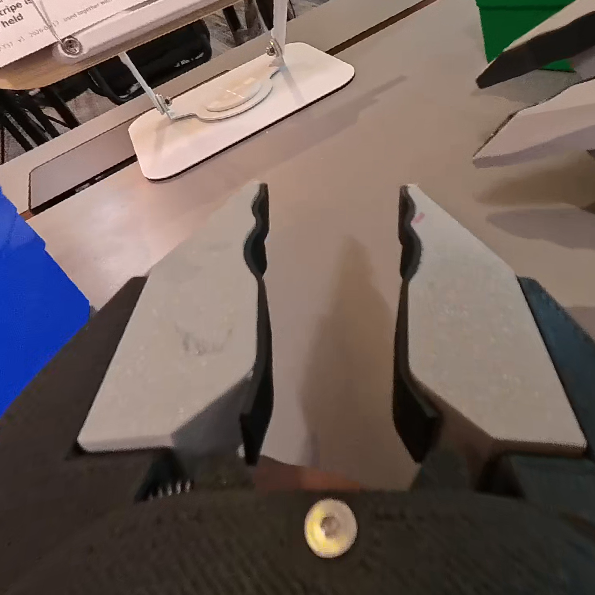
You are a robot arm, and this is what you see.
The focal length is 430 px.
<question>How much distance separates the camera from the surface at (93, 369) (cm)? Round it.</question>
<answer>8 cm.</answer>
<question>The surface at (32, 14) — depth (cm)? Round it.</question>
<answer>26 cm.</answer>
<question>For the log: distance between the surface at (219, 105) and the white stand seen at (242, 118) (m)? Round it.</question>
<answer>0.03 m.</answer>
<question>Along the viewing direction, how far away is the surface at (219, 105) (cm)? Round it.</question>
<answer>41 cm.</answer>
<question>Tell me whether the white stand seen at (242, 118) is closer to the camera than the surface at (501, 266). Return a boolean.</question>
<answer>False</answer>
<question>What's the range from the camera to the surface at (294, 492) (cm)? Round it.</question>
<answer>6 cm.</answer>
